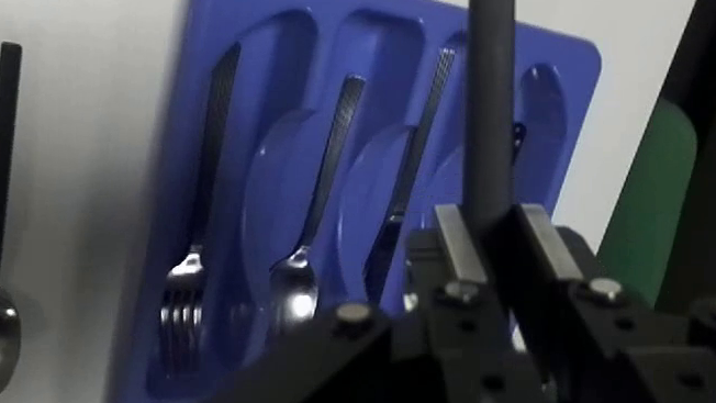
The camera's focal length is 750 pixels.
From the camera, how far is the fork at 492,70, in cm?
16.1 centimeters

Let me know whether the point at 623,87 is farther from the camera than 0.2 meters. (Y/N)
Y

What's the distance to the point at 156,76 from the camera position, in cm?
40.1 centimeters

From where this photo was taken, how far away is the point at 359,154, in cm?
47.6 centimeters

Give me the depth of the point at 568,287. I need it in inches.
5.1 inches

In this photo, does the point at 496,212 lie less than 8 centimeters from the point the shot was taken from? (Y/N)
N

